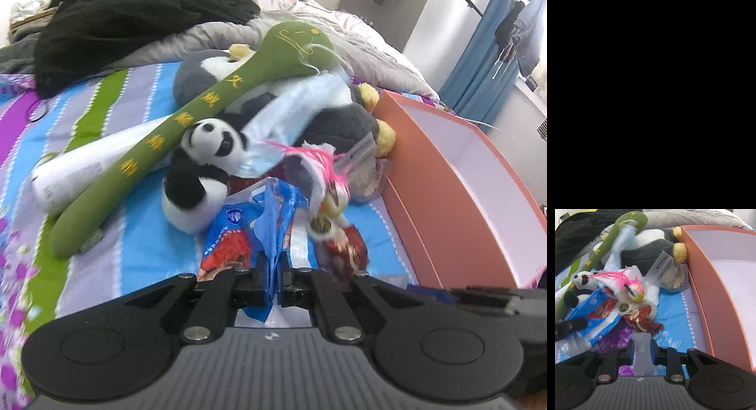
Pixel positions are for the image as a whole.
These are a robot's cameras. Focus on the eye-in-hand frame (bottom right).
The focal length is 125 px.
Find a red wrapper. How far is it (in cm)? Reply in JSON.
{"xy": [644, 321], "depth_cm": 21.2}
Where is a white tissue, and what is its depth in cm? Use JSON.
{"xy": [651, 291], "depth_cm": 28.5}
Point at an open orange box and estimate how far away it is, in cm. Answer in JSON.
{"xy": [717, 302], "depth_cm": 13.4}
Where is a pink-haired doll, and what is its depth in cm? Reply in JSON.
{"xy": [632, 291], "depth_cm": 22.0}
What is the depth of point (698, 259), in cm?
18.2
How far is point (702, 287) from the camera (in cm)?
19.2
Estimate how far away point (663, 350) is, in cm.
9.9
